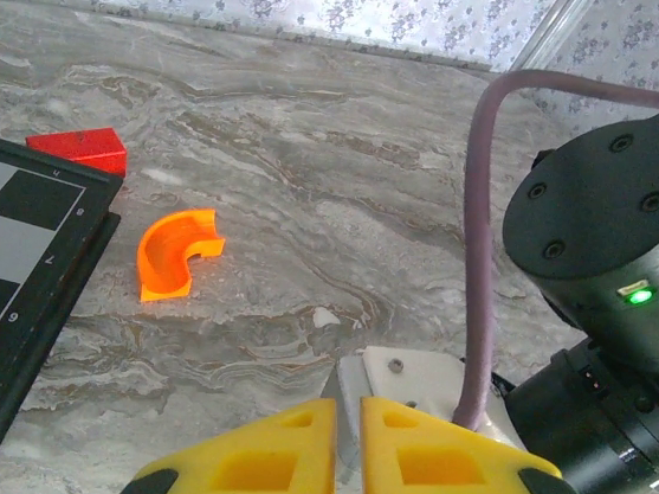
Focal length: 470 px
Input: Should the TCP slide left or right to align with the checkerboard at <4, 261>? Tell me briefly.
Output: Going by the photo, left.
Input: Give me the side offset to the small red block at <78, 148>, measured from the fingertips. [cm] Tell me briefly.
Output: 19.4 centimetres left, more or less.
Input: How much further along its pointing direction must the tool tip go to reach the level of the small red block at <78, 148> (cm)? Tell me briefly.
Output: Around 26.2 centimetres forward.
Input: How far ahead of the fingertips is the checkerboard at <4, 261>, measured along the gripper's pointing direction (cm)? Tell me briefly.
Output: 15.3 centimetres ahead.
